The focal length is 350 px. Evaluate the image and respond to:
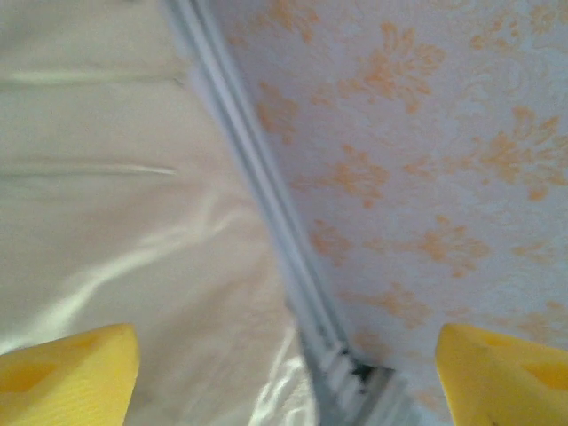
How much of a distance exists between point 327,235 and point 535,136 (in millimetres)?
193

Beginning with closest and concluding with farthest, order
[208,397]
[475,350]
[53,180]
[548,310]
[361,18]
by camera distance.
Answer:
[475,350]
[53,180]
[208,397]
[361,18]
[548,310]

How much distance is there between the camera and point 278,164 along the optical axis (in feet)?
1.082

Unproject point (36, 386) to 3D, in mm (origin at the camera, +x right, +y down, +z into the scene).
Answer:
(-45, 31, 61)

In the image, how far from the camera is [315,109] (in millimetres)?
277

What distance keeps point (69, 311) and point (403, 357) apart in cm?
33.6

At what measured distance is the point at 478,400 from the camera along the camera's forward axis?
0.247 feet

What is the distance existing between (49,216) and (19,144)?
0.111 ft

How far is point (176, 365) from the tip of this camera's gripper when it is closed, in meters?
0.098

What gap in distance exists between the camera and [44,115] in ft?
0.500

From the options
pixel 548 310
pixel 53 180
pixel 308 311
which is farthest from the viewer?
pixel 308 311

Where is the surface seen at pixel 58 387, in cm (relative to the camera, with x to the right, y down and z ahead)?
(-4.2, 3.2, 6.2)

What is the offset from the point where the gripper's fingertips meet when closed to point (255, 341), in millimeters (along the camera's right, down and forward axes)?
(-19, 41, 106)

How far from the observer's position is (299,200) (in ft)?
1.110

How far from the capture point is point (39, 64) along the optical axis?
6.18 inches

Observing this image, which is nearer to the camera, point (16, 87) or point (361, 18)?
point (16, 87)

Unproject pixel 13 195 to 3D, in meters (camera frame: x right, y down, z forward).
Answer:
(-0.108, -0.006, 0.135)

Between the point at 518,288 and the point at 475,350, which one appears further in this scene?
the point at 518,288

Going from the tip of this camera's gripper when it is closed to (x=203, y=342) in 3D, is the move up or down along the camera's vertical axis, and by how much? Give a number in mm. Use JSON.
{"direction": "down", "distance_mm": 33}

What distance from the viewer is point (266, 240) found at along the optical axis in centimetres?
23.0

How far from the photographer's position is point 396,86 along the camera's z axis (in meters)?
0.227

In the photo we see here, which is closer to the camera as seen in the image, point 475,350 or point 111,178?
point 475,350

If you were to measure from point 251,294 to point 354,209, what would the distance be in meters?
0.134

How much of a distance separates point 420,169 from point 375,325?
19.6cm

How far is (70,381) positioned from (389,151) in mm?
235

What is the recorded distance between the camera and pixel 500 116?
19.8 cm

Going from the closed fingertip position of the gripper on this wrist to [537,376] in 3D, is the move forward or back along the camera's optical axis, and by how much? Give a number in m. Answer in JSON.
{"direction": "back", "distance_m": 0.024}
